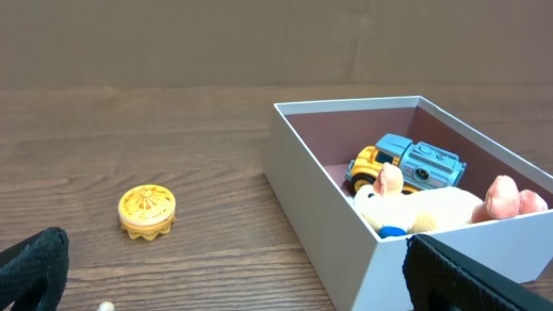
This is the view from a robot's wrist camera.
- Which direction would be a mistaken instruction for sliding from the truck over to the yellow round toy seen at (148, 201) in this image, right or left?
- right
- If the plush animal were nudged slightly leftward in the image, would it get farther sideways from the yellow round toy?
- no
- With pixel x increasing to the right, is the image centre's x minus the truck's x-coordinate negative or positive?
- negative
- If the gripper's shell got scuffed by the plush animal, which side, right or left in the camera's view, would the scuff most likely be on?
- right
